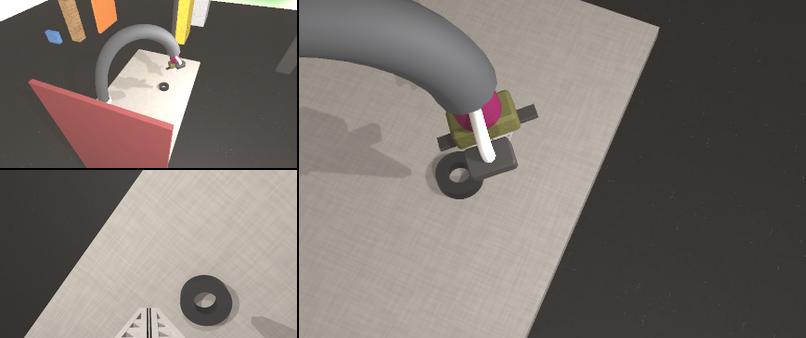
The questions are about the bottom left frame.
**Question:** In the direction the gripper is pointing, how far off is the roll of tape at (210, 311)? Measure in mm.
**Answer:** Approx. 120 mm.

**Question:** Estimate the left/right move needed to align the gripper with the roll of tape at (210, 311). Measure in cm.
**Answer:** I'd say 8.6 cm to the right.

